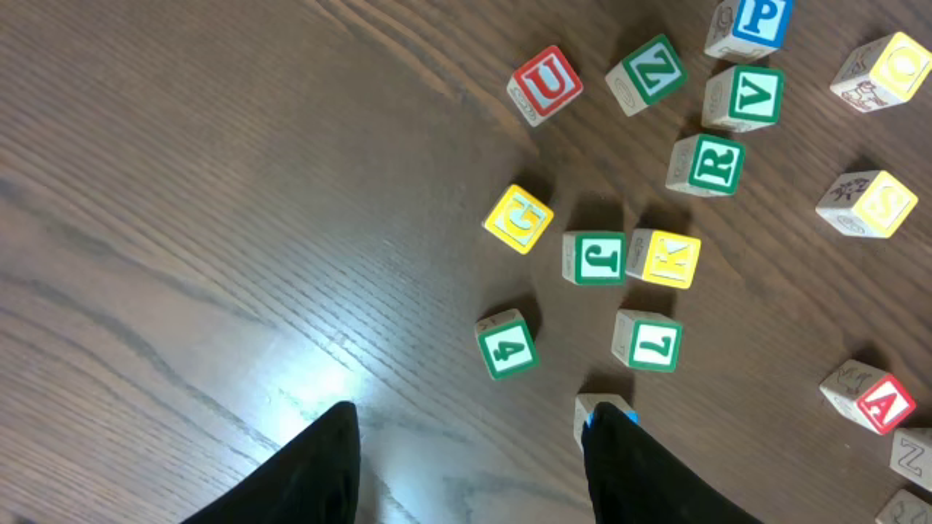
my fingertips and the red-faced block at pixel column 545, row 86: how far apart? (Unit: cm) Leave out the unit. 21.6
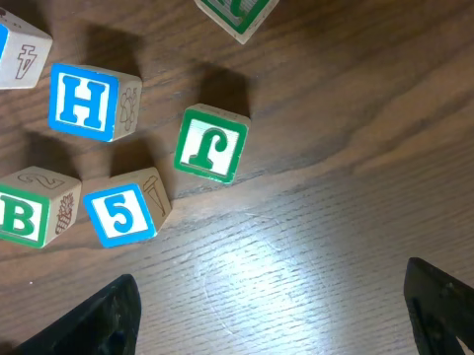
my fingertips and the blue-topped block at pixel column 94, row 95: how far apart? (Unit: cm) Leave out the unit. 11.3
